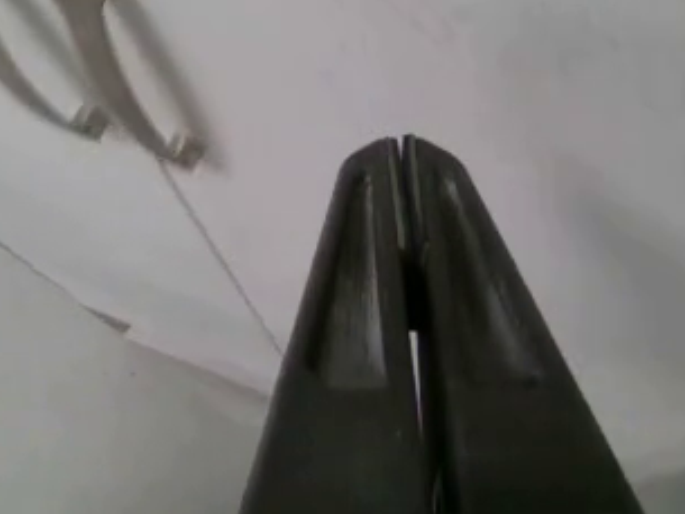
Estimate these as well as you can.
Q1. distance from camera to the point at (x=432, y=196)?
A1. 11.4 centimetres.

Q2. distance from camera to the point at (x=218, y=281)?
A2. 51.5 centimetres.

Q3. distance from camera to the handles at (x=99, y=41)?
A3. 22.5 centimetres.

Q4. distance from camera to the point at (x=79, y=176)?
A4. 40.7 centimetres.

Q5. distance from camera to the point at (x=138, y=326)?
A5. 91.0 centimetres.

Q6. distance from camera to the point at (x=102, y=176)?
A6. 39.3 centimetres.

